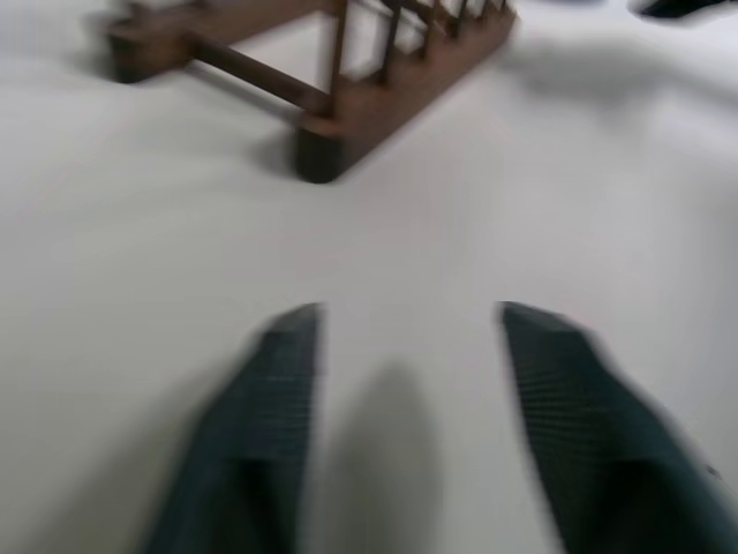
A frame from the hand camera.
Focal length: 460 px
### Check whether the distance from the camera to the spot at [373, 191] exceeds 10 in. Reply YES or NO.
NO.

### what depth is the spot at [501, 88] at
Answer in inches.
About 10 in.

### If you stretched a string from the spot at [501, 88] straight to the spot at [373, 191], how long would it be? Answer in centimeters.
About 13 cm.

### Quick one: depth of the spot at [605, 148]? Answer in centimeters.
About 22 cm.

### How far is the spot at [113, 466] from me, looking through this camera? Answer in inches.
About 3 in.

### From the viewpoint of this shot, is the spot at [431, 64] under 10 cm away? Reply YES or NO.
NO.

